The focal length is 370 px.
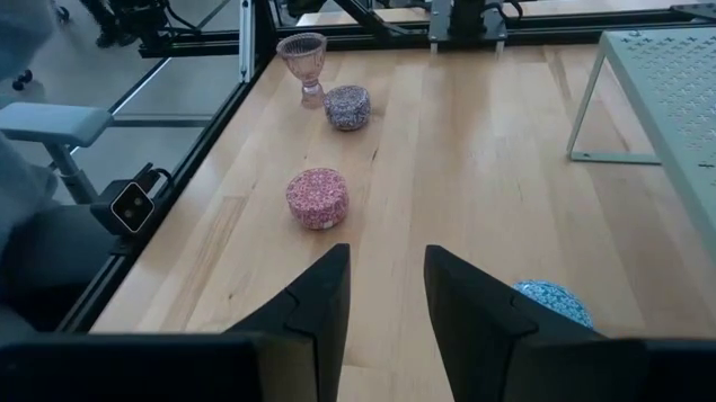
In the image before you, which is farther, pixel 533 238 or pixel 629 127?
pixel 629 127

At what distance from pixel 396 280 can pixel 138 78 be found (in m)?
2.784

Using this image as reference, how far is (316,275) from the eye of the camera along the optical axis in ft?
0.266

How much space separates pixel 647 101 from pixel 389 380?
27.4cm

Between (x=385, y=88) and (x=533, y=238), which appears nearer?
(x=533, y=238)

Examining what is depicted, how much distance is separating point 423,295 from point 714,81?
26.8 cm

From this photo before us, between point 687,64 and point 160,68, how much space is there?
2.906 meters

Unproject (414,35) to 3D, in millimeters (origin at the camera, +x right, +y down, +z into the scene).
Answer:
(98, -287, 628)

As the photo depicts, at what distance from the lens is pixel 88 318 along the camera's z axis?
0.340 meters

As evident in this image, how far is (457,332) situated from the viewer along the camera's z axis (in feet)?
0.265

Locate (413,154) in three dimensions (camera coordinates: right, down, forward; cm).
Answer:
(6.8, -5.7, 44.8)

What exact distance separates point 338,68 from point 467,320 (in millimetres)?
606

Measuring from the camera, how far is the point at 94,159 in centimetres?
184.3

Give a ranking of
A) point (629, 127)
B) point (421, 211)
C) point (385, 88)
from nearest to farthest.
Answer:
point (421, 211)
point (629, 127)
point (385, 88)

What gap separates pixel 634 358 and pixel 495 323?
0.028 metres

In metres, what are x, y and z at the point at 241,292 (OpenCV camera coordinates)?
(-0.109, 0.086, 0.342)

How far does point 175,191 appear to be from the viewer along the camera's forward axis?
0.447m

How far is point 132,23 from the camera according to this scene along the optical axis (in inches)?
27.09

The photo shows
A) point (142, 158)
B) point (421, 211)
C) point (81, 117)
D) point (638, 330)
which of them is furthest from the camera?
point (142, 158)

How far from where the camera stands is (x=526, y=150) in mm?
432

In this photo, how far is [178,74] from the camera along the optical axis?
7.956ft

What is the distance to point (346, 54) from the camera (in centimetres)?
65.7
